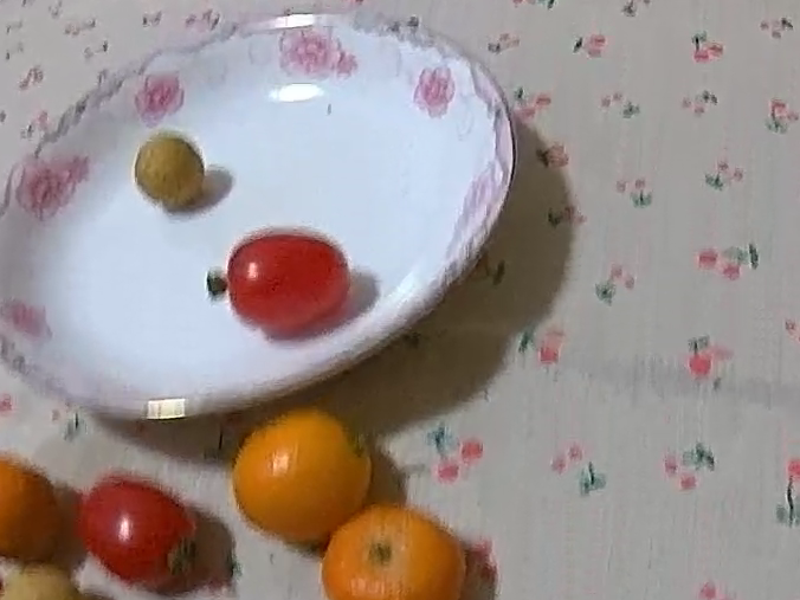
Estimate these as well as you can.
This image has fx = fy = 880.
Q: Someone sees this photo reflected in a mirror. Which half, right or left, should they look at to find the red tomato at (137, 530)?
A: right
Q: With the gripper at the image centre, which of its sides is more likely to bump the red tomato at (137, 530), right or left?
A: left
